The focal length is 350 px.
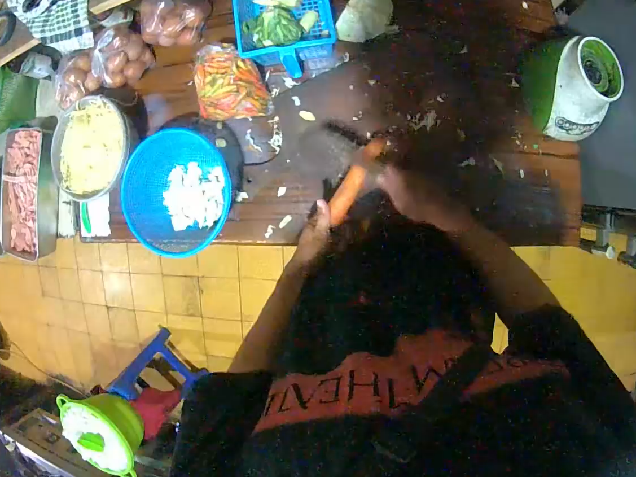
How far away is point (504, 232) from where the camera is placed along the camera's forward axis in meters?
0.58

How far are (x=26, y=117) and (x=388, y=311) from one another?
0.99 meters

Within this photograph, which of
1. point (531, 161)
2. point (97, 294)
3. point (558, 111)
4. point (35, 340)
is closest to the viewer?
point (558, 111)

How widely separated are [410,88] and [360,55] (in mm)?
114

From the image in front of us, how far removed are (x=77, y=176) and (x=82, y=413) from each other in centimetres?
87.9

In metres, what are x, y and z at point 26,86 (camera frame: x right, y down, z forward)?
(-0.752, -0.417, 0.613)

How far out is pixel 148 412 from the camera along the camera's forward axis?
1.10 m

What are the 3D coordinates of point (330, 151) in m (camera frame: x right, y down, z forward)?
(0.025, -0.158, 0.622)

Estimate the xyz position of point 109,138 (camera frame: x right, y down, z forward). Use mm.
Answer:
(-408, -204, 584)

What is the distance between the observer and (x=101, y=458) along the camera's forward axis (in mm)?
939

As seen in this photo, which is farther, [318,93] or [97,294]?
[97,294]

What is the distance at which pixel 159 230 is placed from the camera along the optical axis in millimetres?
643

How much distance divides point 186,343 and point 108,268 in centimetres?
57.0

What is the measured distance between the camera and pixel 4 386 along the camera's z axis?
1418 millimetres

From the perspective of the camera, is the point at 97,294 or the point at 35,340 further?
the point at 35,340

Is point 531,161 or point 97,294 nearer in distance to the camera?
point 531,161

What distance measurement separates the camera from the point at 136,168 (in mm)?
579

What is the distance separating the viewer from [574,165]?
1.940 feet

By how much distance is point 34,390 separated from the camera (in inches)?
60.10

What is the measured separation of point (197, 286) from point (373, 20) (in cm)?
131.0

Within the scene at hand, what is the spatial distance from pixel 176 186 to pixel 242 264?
0.83 meters

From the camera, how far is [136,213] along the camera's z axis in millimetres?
603

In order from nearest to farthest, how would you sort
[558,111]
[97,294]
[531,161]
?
[558,111] < [531,161] < [97,294]
